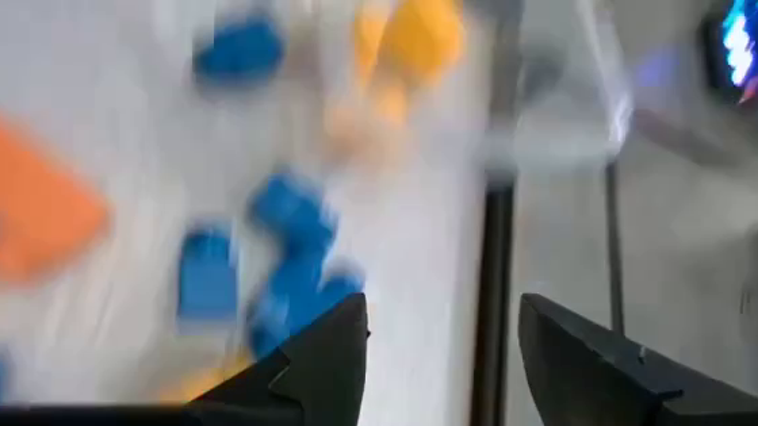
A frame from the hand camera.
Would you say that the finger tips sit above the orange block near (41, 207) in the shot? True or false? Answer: False.
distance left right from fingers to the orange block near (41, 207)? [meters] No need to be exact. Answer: Left 0.19 m.
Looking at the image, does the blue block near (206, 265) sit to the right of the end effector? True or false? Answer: False.
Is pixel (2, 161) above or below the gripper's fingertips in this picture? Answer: Above.
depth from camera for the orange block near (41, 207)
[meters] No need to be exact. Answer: 0.22 m.
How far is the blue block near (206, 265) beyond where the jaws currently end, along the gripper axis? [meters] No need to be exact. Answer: 0.14 m.
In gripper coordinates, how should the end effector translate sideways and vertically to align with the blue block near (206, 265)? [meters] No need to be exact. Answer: Left 0.12 m, then down 0.05 m.
